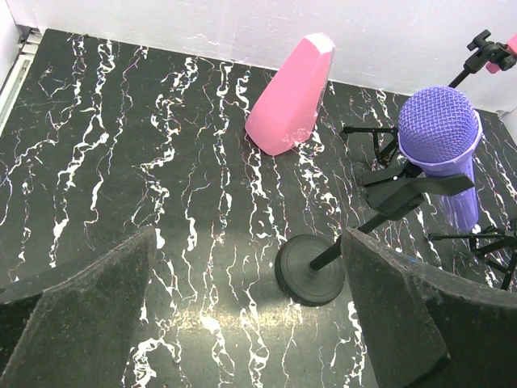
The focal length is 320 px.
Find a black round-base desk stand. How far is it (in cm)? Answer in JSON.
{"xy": [311, 280], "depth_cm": 46.2}
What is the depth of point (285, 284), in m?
0.457
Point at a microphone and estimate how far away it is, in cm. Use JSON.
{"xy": [440, 129], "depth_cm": 18.7}
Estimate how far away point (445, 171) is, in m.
0.223
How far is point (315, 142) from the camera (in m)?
0.625
